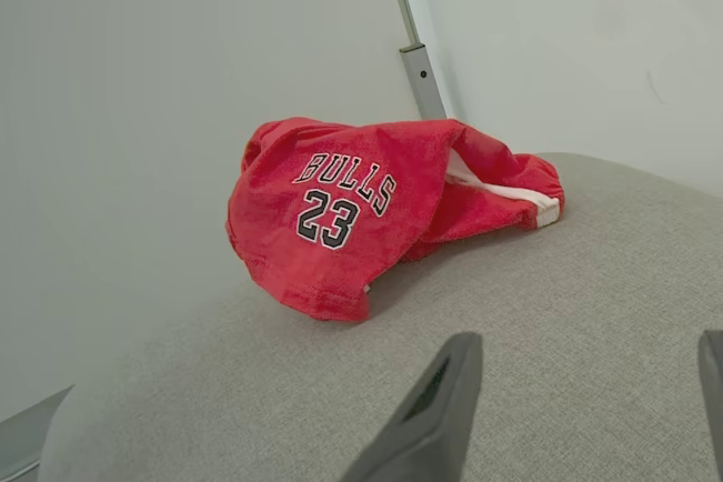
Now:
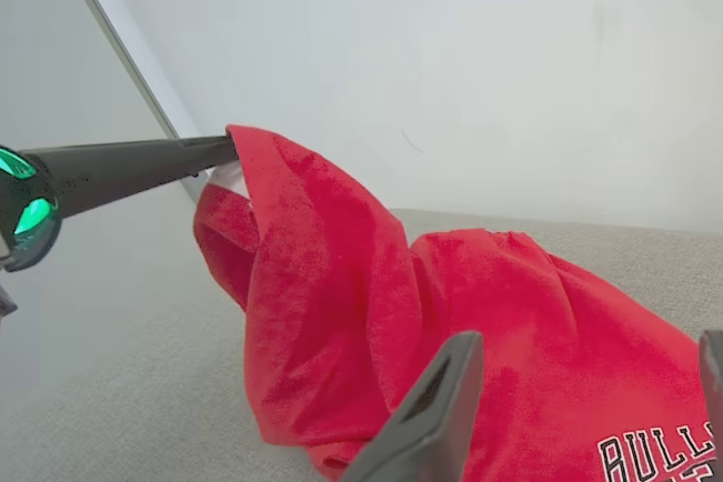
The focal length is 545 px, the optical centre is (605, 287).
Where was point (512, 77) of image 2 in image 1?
out of view
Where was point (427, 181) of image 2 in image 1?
[656, 136]
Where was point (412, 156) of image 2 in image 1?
[650, 104]
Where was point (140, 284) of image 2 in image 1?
hidden
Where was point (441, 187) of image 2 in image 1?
[671, 146]
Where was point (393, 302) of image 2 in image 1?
hidden
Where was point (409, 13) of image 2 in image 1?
out of view
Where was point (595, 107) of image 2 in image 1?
out of view
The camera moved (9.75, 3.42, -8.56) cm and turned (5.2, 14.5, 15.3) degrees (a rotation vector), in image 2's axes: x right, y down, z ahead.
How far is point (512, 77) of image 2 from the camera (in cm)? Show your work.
In image 1: out of view, so can't triangulate
Depth ≈ 57.4 cm
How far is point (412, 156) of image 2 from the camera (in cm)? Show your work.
In image 1: (650, 104)
Lens distortion: small
Corrected for the turn = (650, 104) rotated by (-5.2, -14.5, -15.3) degrees = (470, 167)
Shift in x = 470 - 412 = 58 px
Pixels from centre = 470 - 605 = -135 px
Depth = (focal length * move right - pixels from centre * move ahead) / shift = (545 * 9.75 - (-135) * (-8.56)) / 58 = (5313.75 - 1155.6) / 58 = 4158.15 / 58 = 71.7 cm
